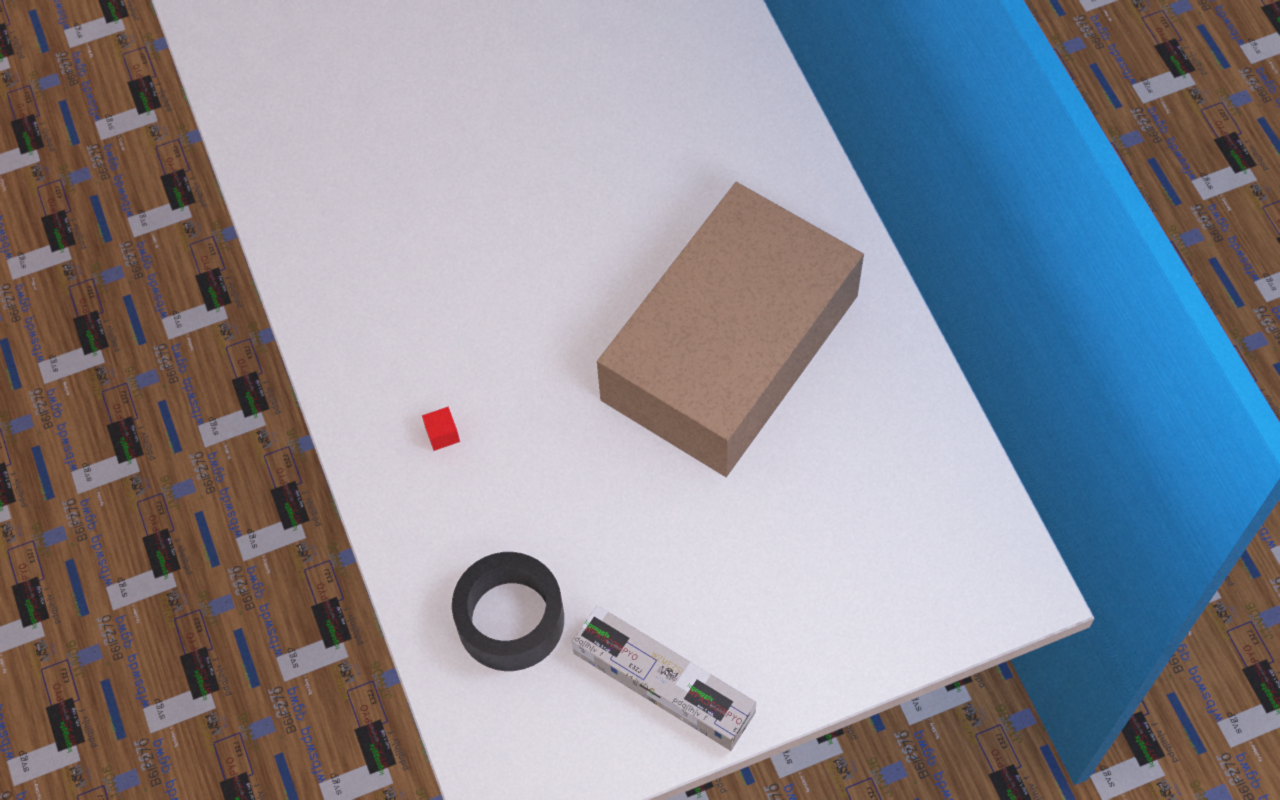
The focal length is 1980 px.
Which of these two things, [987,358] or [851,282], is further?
[987,358]

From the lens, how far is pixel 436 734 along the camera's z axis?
1.908m

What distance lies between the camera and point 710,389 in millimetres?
1958

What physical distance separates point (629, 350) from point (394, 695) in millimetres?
942

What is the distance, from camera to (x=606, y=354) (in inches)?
77.87

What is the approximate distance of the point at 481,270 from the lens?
83.83 inches

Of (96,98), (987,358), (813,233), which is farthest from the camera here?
(96,98)

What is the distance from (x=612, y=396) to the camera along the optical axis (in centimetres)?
202.7

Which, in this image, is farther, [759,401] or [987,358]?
[987,358]

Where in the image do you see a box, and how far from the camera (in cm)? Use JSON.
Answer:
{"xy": [664, 677], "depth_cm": 188.7}

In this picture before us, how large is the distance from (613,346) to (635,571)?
22.5cm

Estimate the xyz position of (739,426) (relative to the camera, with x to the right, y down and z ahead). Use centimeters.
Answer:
(9.8, 2.6, 194.5)

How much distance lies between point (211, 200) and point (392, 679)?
84.3 cm

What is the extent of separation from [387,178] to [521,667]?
58.7 cm

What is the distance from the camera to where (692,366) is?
1.970 m

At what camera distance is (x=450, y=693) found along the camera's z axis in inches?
75.82

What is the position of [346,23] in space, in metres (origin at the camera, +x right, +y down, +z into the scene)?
(-0.336, -0.432, 2.275)

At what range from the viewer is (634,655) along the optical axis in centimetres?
189.7
